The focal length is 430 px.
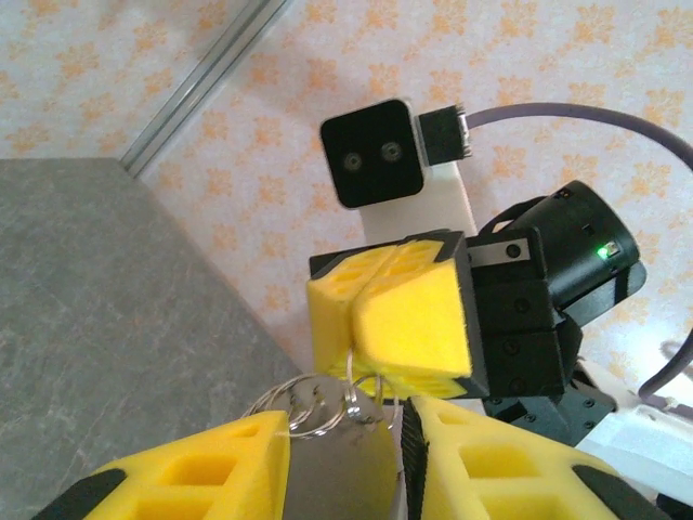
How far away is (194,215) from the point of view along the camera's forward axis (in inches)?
29.71

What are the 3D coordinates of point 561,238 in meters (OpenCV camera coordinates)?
(0.116, -0.012, 0.224)

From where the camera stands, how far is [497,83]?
60.0 centimetres

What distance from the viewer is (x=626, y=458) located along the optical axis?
274 millimetres

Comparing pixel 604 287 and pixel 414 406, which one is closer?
pixel 414 406

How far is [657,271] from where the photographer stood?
610mm

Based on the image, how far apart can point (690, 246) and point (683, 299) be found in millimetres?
79

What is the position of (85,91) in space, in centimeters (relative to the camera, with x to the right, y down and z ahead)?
(-32.5, -21.5, 53.4)

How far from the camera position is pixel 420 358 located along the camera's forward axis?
113mm

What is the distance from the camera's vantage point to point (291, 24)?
2.100ft

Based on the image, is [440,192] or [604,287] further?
[604,287]

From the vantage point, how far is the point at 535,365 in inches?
6.29

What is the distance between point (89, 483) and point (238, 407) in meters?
0.532

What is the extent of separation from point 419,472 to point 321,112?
64.7 centimetres

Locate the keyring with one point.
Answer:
(314, 406)

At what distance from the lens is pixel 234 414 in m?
0.547

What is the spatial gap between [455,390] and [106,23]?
546 mm

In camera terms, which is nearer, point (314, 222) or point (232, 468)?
point (232, 468)
